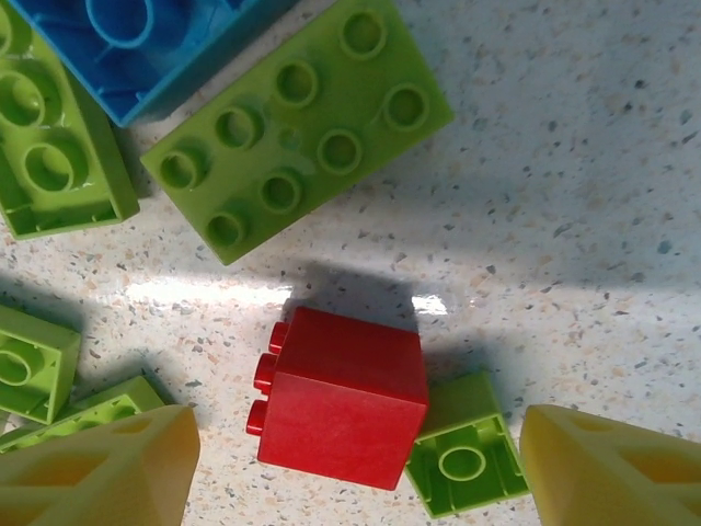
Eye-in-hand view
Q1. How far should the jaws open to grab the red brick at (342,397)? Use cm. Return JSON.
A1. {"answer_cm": 4.4}

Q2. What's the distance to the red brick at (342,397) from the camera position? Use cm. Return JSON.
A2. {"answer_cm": 10.5}

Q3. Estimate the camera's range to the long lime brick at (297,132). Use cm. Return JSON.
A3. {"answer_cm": 9.2}

